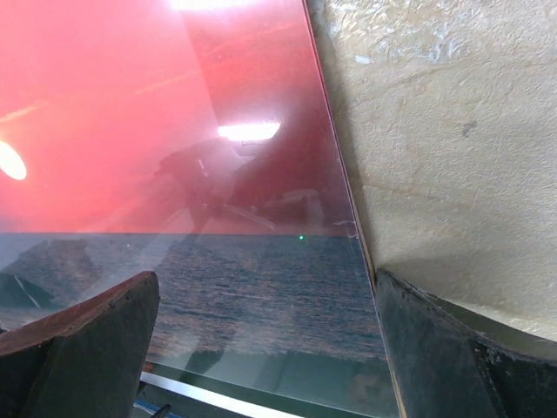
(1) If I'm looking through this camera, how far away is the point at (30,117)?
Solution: Around 0.191 m
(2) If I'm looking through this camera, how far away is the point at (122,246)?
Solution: Around 0.221 m
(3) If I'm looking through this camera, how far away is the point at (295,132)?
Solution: Around 0.136 m
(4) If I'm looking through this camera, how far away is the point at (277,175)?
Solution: Around 0.149 m
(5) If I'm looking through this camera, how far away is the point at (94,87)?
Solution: Around 0.161 m
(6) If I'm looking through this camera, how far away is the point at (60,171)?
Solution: Around 0.206 m
